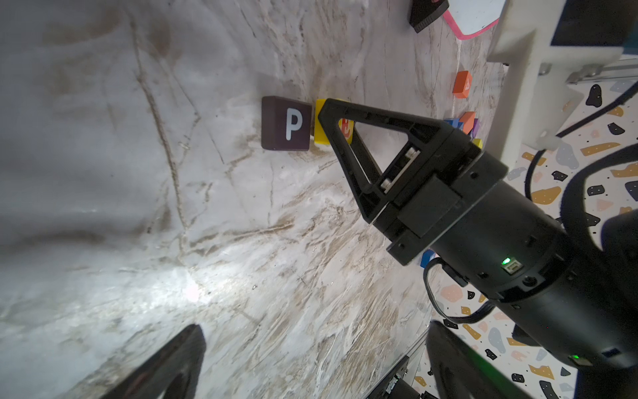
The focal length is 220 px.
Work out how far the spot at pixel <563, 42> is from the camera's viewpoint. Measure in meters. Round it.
Roughly 0.09 m.
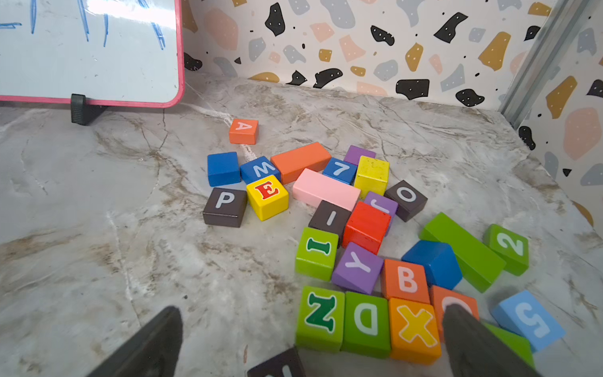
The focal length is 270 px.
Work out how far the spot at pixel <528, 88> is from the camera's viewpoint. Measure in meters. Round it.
Roughly 0.39 m.
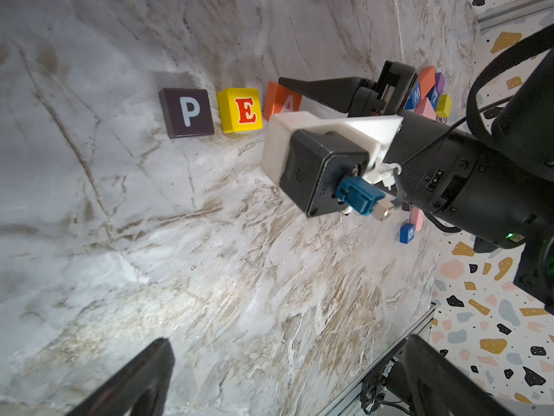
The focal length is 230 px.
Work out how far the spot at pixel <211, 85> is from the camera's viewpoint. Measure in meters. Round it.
Roughly 0.19 m.
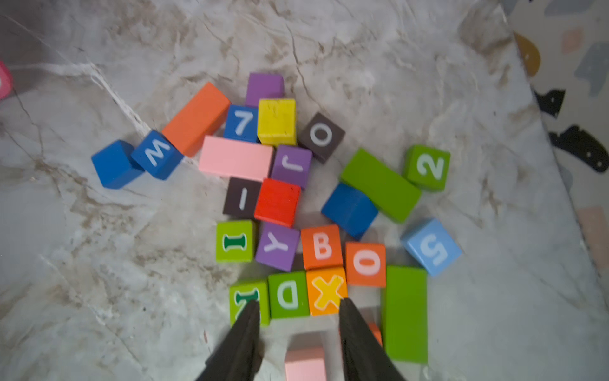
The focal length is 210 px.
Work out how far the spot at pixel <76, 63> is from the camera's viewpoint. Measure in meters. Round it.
Roughly 0.22 m.
